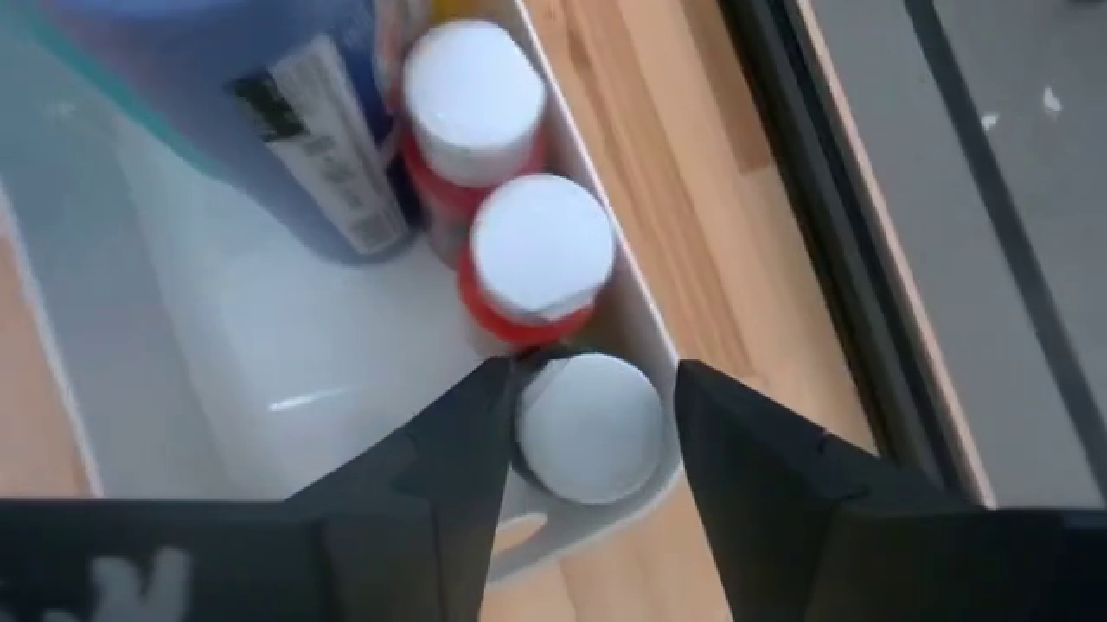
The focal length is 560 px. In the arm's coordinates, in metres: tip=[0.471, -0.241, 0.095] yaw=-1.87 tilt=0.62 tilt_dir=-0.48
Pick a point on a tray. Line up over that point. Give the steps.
Tray: pixel (279, 372)
Where the gripper would land: (602, 408)
Offset right in the image ≈ -0.093 m
Offset up in the image ≈ 0.019 m
Image right, in the arm's axes = (cos(yaw), sin(yaw)) = (cos(-1.87), sin(-1.87)) = (-0.295, -0.956)
Image up, in the arm's axes = (-sin(yaw), cos(yaw)) = (0.956, -0.295)
Move = offset right · image right + offset up · image up = -0.093 · (-0.295, -0.956) + 0.019 · (0.956, -0.295) = (0.046, 0.083) m
New position = tip + move = (0.471, -0.241) + (0.046, 0.083) = (0.517, -0.158) m
Distance to move = √(0.046² + 0.083²) = 0.095 m
Lined up before the move (within 0.02 m)? 0.095 ≥ 0.02, so no
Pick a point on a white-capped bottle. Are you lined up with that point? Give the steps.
White-capped bottle: pixel (588, 427)
Where the gripper would land: (602, 408)
Offset right in the image ≈ -0.005 m
Offset up in the image ≈ -0.004 m
Image right, in the arm's axes = (cos(yaw), sin(yaw)) = (cos(-1.87), sin(-1.87)) = (-0.295, -0.956)
Image up, in the arm's axes = (-sin(yaw), cos(yaw)) = (0.956, -0.295)
Move = offset right · image right + offset up · image up = -0.005 · (-0.295, -0.956) + (-0.004) · (0.956, -0.295) = (-0.002, 0.006) m
New position = tip + move = (0.471, -0.241) + (-0.002, 0.006) = (0.469, -0.235) m
Distance to move = √((-0.002)² + 0.006²) = 0.006 m
Lined up (within 0.02 m)? 0.006 < 0.02, so yes
